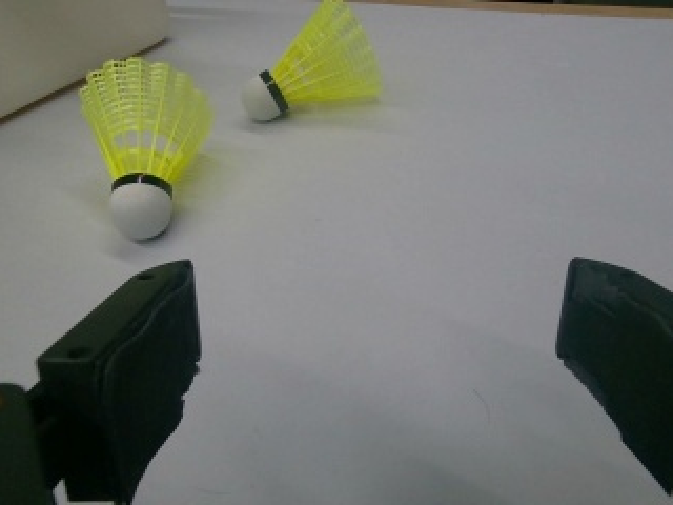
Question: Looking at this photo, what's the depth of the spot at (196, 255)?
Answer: 8.0 inches.

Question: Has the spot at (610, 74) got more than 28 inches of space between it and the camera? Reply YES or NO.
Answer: NO.

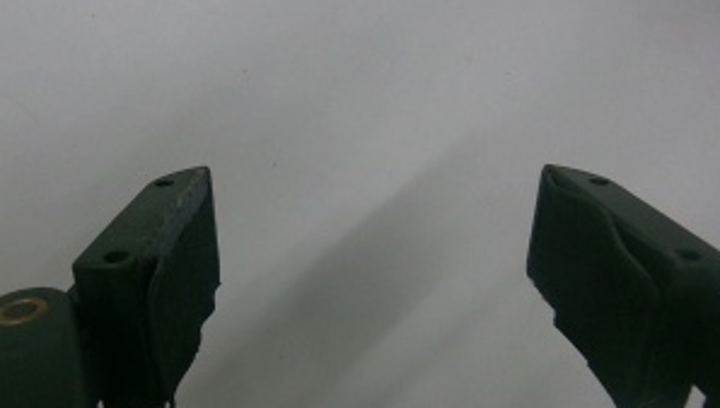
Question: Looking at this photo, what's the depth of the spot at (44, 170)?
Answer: 5.3 inches.

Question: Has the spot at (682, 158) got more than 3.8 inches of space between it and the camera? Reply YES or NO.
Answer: YES.

